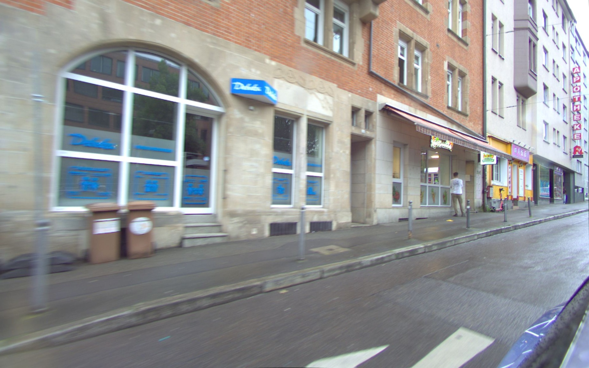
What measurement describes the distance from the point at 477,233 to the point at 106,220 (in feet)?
30.0

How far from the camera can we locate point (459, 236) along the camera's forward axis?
7947mm

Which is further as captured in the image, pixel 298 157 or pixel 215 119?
pixel 298 157

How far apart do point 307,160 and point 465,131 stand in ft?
31.4

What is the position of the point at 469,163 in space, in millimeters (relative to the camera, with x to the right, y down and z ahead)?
(9032, -819, 15365)

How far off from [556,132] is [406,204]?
22.0 m

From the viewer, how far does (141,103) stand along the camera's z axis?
406 inches

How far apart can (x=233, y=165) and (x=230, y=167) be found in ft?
0.35

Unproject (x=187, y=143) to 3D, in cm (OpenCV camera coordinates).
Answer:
(-330, -115, 980)

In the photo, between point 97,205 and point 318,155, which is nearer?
point 97,205

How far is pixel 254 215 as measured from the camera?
6978 millimetres

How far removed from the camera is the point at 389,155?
34.3 ft

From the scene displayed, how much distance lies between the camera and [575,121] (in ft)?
96.4

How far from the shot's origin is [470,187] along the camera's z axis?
50.0 ft

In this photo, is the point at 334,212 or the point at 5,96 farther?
the point at 334,212

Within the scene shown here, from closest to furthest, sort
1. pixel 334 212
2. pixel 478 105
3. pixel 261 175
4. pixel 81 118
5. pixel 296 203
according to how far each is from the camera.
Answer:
pixel 261 175 → pixel 296 203 → pixel 334 212 → pixel 81 118 → pixel 478 105

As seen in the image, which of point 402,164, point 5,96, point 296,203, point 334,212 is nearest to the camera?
point 5,96

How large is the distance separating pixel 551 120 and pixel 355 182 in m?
22.2

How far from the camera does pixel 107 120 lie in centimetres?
968

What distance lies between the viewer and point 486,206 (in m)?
15.6

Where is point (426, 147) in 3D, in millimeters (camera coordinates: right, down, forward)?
(5600, -1326, 12578)

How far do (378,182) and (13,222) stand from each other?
894 cm

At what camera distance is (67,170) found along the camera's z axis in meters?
5.14
